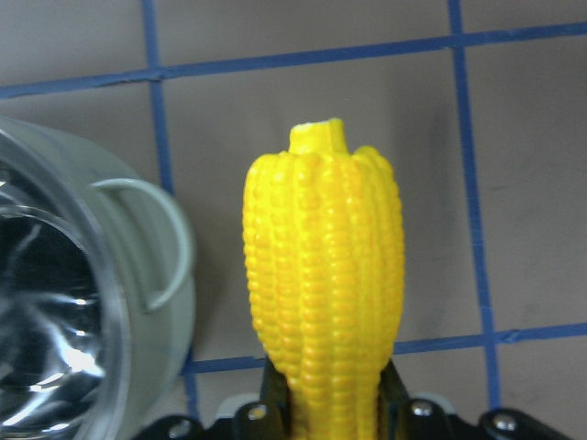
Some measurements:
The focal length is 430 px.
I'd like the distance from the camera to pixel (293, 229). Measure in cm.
12.9 cm.
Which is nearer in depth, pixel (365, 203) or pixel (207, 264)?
Pixel (365, 203).
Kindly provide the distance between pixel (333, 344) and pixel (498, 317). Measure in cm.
26.2 cm.
